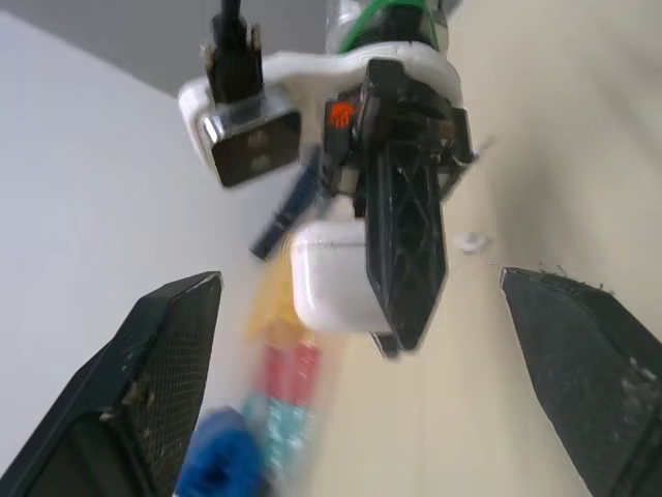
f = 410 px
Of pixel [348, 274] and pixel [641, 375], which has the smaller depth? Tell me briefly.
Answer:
Of the two, pixel [348, 274] and pixel [641, 375], the one nearest the camera is pixel [641, 375].
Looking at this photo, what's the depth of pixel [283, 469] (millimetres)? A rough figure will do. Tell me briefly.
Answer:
The distance from the camera to pixel [283, 469] is 492 mm.
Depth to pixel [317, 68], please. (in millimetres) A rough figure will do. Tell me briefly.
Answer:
Relative to the camera, pixel [317, 68] sits at a depth of 176 mm.
